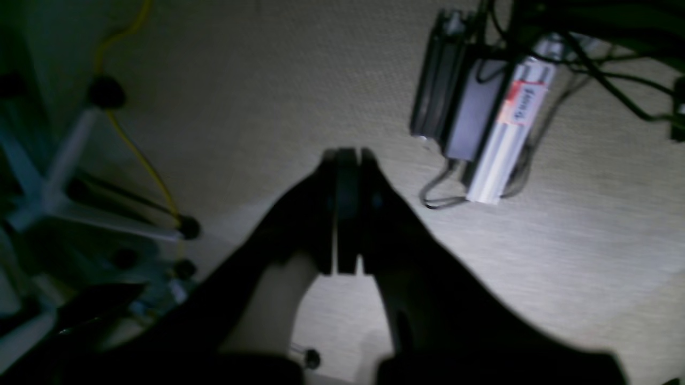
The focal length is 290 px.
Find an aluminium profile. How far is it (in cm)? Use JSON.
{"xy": [505, 133], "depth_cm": 57.6}
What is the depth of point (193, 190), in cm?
91.4
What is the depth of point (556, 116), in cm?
58.8
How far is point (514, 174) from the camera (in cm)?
67.1
